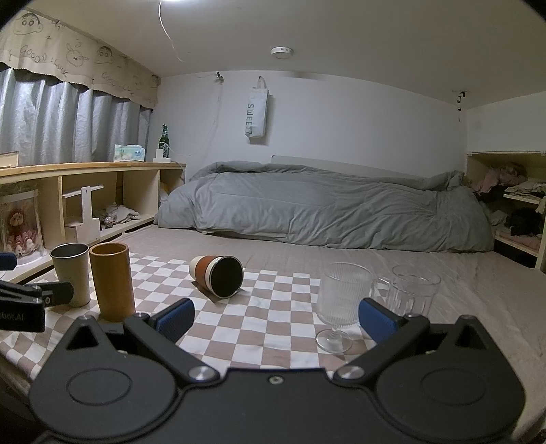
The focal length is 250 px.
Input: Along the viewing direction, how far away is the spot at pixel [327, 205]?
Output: The camera is 124.3 cm from the spot at pixel [327, 205].
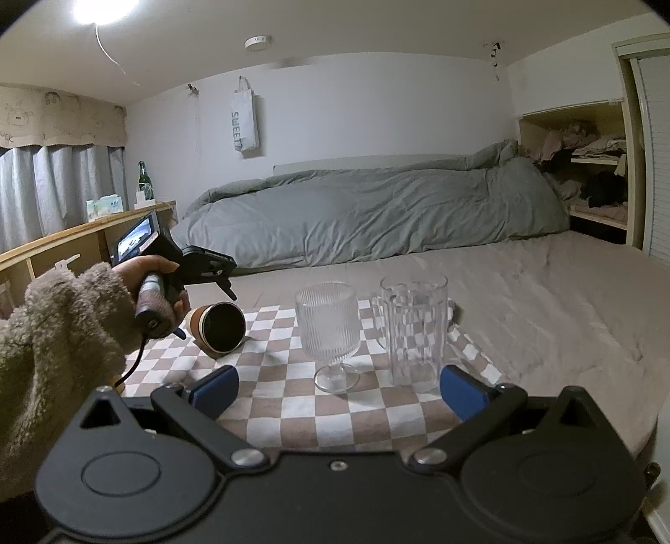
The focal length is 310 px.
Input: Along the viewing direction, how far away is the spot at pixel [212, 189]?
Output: The camera is 137.8 cm from the spot at pixel [212, 189].
